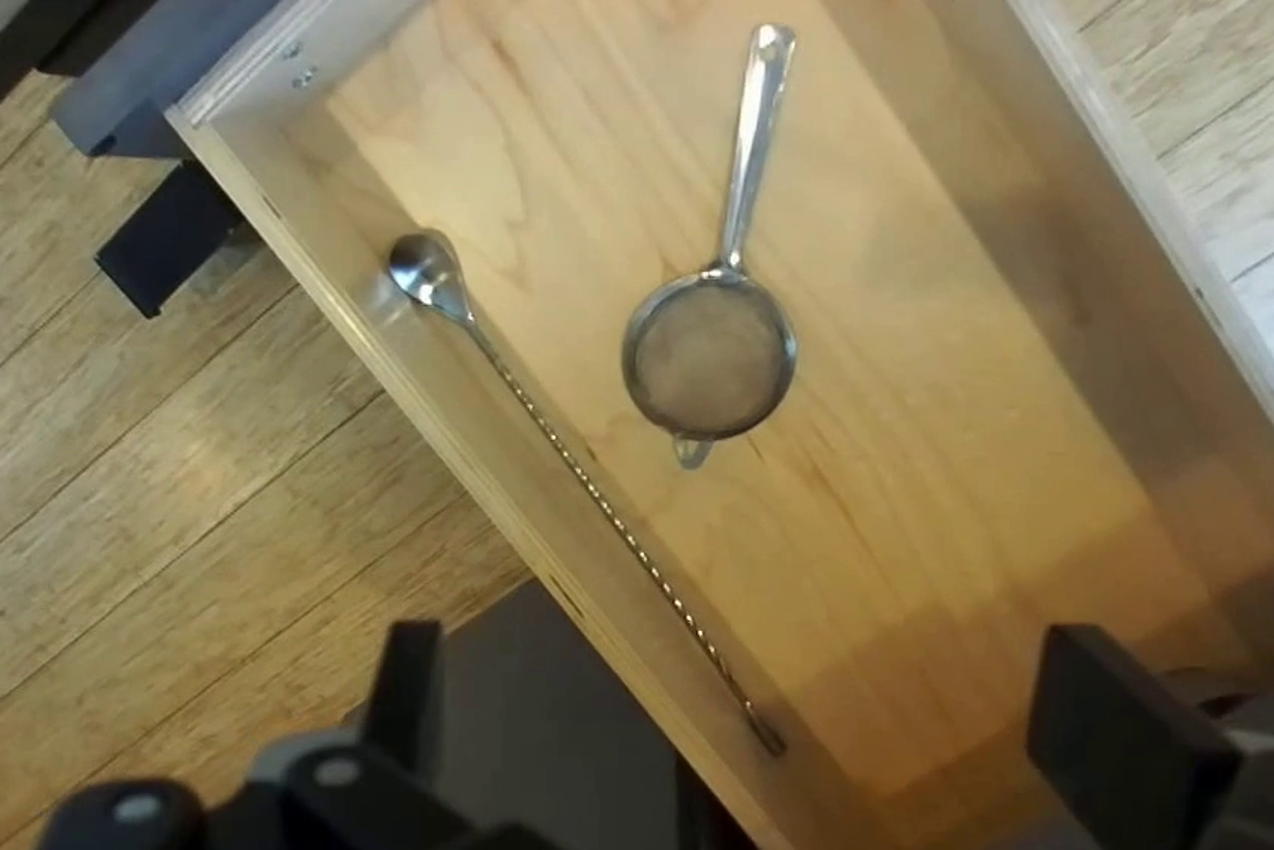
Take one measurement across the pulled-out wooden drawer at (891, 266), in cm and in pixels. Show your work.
Real span ≈ 26.3 cm
Edges: (529, 560), (1105, 93)
Apparent span = √((1105 - 529)² + (560 - 93)²) = 742 px
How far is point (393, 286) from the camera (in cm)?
49.3
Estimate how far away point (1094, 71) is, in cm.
37.2
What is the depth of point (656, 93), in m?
0.466
